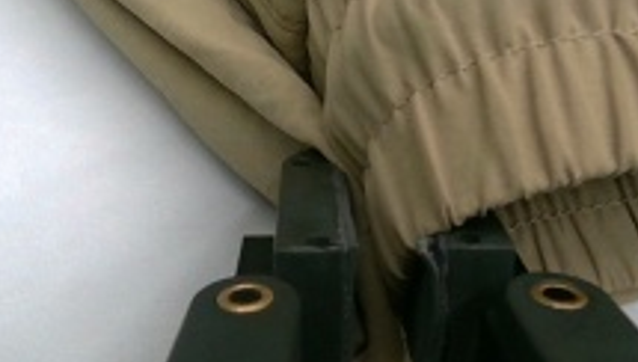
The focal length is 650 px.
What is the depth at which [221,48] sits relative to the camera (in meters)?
0.113

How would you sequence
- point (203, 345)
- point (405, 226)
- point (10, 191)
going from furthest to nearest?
point (10, 191), point (405, 226), point (203, 345)

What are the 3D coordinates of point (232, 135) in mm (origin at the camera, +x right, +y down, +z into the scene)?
(-15, -8, 114)

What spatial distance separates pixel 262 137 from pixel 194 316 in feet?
0.154

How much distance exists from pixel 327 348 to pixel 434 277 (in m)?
0.017

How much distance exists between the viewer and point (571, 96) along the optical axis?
8.4 centimetres

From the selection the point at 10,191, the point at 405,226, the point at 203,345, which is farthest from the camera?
the point at 10,191

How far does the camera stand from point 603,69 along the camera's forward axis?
3.34 inches

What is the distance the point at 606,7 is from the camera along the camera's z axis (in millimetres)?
86

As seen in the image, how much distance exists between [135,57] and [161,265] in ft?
0.130

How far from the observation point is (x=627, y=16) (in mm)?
87

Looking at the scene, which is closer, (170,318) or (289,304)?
(289,304)

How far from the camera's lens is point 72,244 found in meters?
0.109

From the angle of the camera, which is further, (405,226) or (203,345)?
(405,226)

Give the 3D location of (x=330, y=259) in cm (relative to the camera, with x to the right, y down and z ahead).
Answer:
(0.2, 1.0, 8.1)

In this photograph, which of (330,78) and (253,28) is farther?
(253,28)

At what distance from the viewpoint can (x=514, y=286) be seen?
0.259ft

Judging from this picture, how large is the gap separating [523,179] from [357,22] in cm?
3.3

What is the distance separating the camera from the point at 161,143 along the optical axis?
121mm

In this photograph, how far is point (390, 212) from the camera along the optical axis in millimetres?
90

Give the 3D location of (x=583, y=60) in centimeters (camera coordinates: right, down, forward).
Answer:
(3.5, -1.6, 8.5)

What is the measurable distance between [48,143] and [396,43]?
68 mm

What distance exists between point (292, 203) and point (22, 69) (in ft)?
0.225
